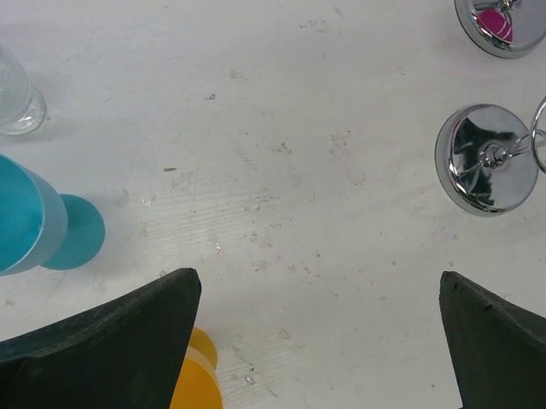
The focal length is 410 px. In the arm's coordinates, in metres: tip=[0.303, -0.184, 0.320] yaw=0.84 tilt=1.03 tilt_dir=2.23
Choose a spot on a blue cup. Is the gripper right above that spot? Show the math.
Blue cup: pixel (12, 227)
Where the gripper would land: (244, 278)
Offset right in the image ≈ -0.186 m
Offset up in the image ≈ 0.037 m
Image right, in the arm's axes = (cos(yaw), sin(yaw)) = (cos(0.84), sin(0.84)) = (0.667, 0.745)
Image up, in the arm's axes = (-sin(yaw), cos(yaw)) = (-0.745, 0.667)
Move = offset right × image right + offset up × image up = -0.186 × (0.667, 0.745) + 0.037 × (-0.745, 0.667) = (-0.152, -0.114) m
Target = tip + move = (0.303, -0.184) + (-0.152, -0.114) = (0.151, -0.298) m
Distance to move = √((-0.152)² + (-0.114)²) = 0.190 m
Lined up (within 0.02 m)? 0.190 ≥ 0.02, so no
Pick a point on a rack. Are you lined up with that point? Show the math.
Rack: pixel (488, 162)
Where the gripper would land: (244, 278)
Offset right in the image ≈ 0.294 m
Offset up in the image ≈ 0.148 m
Image right, in the arm's axes = (cos(yaw), sin(yaw)) = (cos(0.84), sin(0.84)) = (0.667, 0.745)
Image up, in the arm's axes = (-sin(yaw), cos(yaw)) = (-0.745, 0.667)
Move = offset right × image right + offset up × image up = 0.294 × (0.667, 0.745) + 0.148 × (-0.745, 0.667) = (0.086, 0.318) m
Target = tip + move = (0.303, -0.184) + (0.086, 0.318) = (0.389, 0.134) m
Distance to move = √(0.086² + 0.318²) = 0.329 m
Lined up (within 0.02 m)? 0.329 ≥ 0.02, so no
